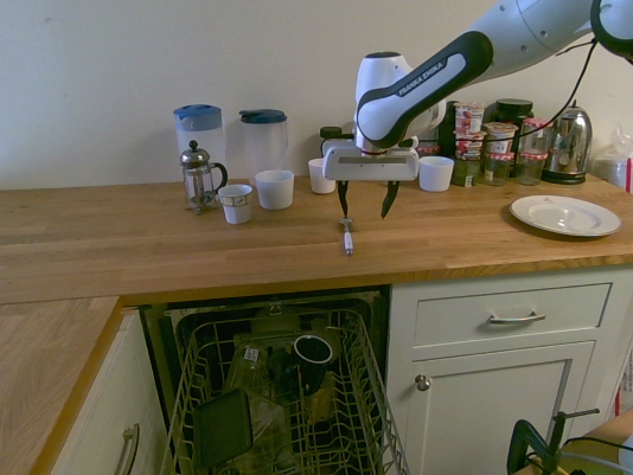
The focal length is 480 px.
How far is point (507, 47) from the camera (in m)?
0.649
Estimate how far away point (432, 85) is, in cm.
70.4
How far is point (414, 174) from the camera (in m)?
0.993
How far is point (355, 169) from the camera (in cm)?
97.5
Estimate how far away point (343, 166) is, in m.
0.968
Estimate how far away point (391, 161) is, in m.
0.976
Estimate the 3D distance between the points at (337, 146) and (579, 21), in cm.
47.3
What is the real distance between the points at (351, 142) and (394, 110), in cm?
21.2
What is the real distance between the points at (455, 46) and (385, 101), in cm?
13.6
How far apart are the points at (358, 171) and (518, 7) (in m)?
0.437
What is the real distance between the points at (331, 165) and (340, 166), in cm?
2.0
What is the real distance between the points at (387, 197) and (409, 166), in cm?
8.6
